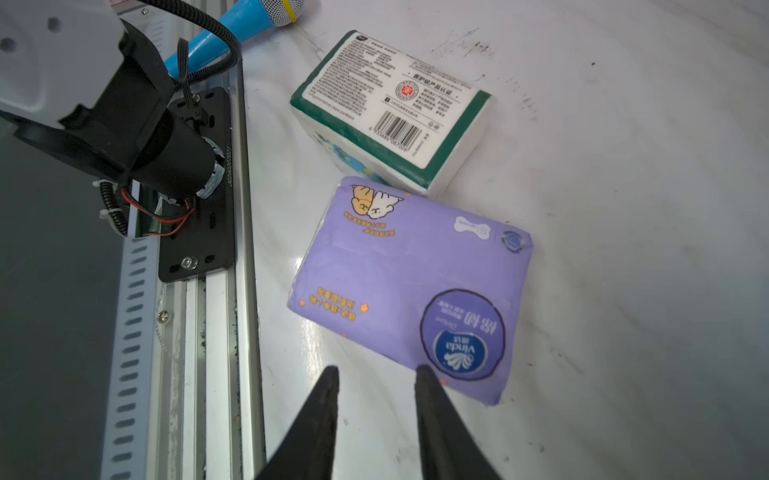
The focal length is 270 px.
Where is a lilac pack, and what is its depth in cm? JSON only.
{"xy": [412, 274], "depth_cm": 16.3}
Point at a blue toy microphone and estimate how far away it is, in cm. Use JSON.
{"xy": [249, 16], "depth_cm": 29.8}
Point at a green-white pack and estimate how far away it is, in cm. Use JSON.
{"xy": [391, 107], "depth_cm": 20.0}
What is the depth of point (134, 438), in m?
0.215
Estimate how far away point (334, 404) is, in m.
0.085
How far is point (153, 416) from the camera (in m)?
0.218
